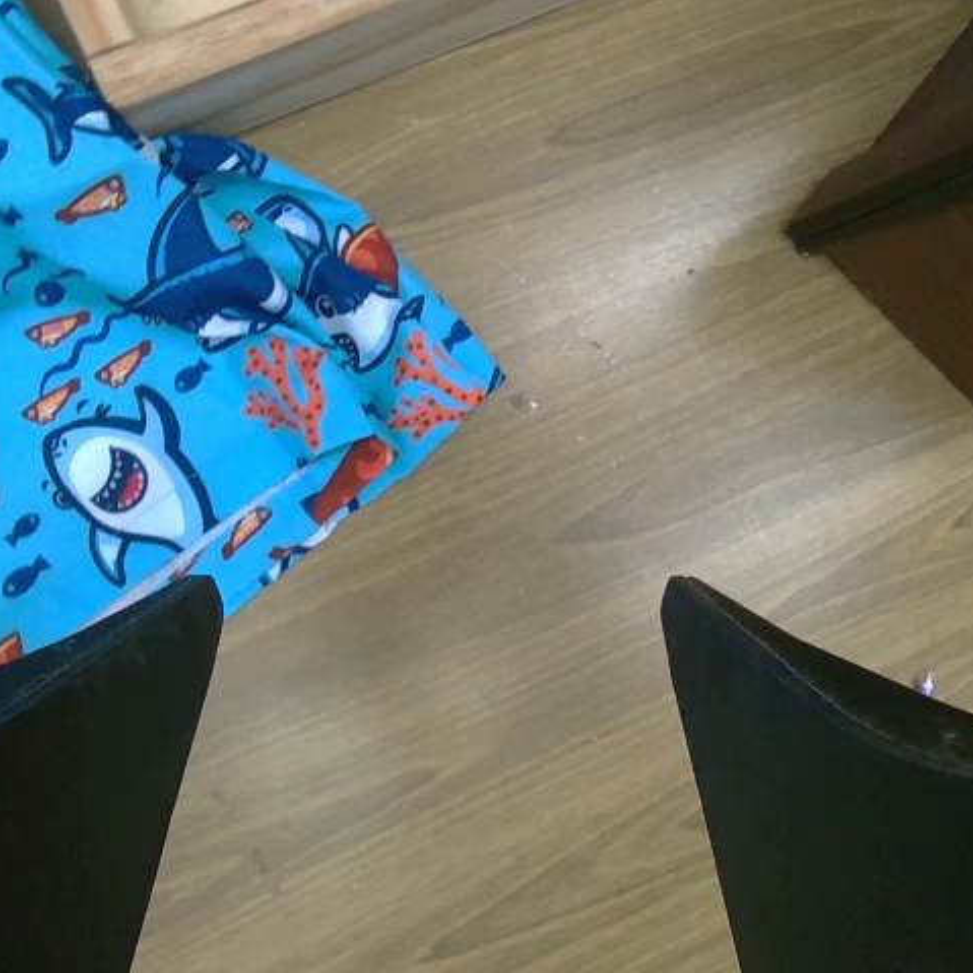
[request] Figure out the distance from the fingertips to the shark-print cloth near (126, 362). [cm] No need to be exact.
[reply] 20 cm.
